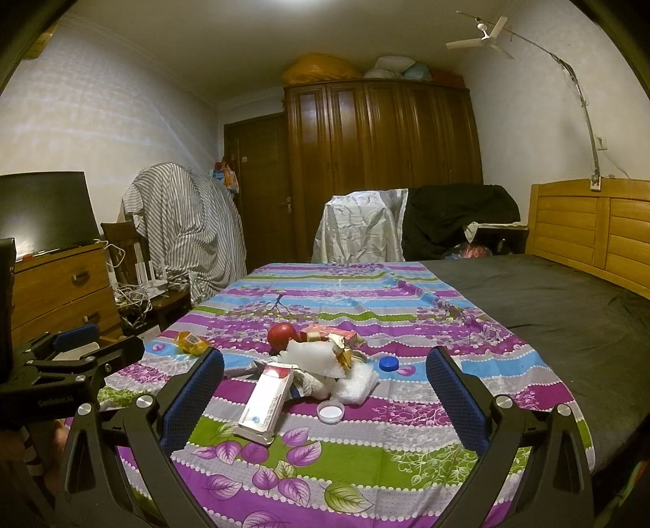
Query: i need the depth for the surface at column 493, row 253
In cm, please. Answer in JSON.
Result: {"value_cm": 148}
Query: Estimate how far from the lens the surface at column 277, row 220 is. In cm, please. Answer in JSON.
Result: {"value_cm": 283}
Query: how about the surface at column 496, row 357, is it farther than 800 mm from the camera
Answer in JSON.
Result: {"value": false}
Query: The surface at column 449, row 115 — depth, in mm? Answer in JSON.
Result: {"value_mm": 1918}
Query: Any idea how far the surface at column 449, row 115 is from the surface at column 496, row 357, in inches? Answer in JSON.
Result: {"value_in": 99}
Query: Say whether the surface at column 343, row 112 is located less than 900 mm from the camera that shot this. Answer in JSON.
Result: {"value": false}
